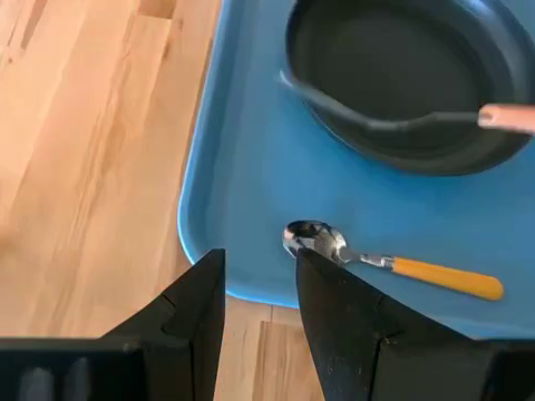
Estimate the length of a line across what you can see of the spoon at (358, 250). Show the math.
Physical size ≈ 19.2 cm
Edge pixels: (283, 234), (498, 281)
Size in pixels = sqrt((498 - 283)^2 + (281 - 234)^2) = 220 px
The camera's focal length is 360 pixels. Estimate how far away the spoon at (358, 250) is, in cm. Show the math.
Depth = focal length * physical size / size in pixels = 360 * 19.2 / 220 = 31.4 cm
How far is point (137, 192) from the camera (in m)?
0.321
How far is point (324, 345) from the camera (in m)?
0.083
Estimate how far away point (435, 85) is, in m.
0.378
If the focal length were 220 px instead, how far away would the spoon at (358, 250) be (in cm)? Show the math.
Depth = focal length * physical size / size in pixels = 220 * 19.2 / 220 = 19.2 cm
